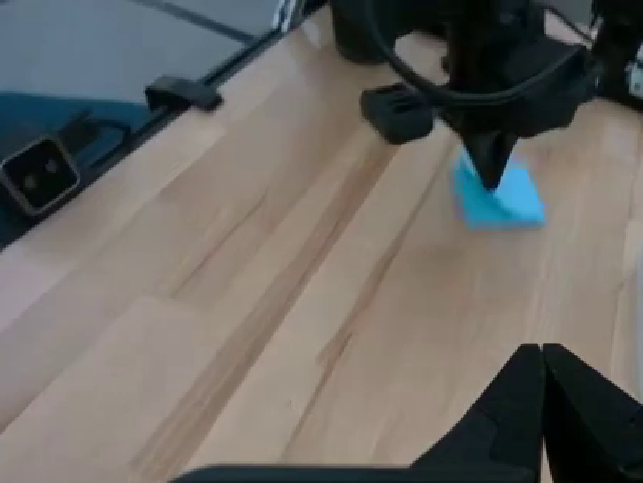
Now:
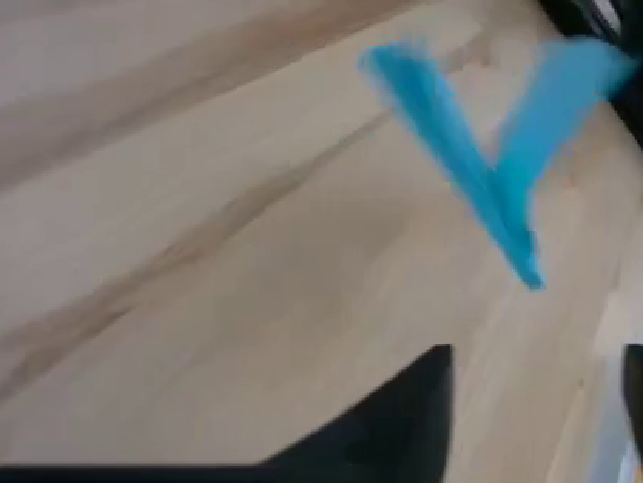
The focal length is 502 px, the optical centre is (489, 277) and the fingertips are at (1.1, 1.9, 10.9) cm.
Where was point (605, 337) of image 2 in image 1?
[633, 251]
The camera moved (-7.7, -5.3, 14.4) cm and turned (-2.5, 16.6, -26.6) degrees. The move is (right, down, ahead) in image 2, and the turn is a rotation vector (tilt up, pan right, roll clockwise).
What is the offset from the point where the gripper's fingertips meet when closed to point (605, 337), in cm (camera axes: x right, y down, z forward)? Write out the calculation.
Same point in image 1: (633, 251)
Lens distortion: small
With the camera's turn undone = (633, 251) rotated by (2.5, -16.6, 26.6) degrees = (490, 263)
Shift in x = 490 − 605 = -115 px
Pixels from centre = 490 − 489 = 1 px
Depth = (focal length × move right − pixels from centre × move ahead) / shift = (502 × (-7.7) − 1 × 14.4) / (-115) = (-3865.4 − 14.4) / (-115) = -3879.8 / (-115) = 33.7 cm
Right of the camera = (x − centre x) × depth / focal length = (605 − 489) × 33.7 / 502 = 7.8 cm
Down from the camera = (y − centre y) × depth / focal length = (337 − 277) × 33.7 / 502 = 4.0 cm
From the fingertips = (right, down, depth) − fingertips = (7.8, 4.0, 33.7) − (1.1, 1.9, 10.9) = (6.7, 2.1, 22.8) cm
Between the fingers? no
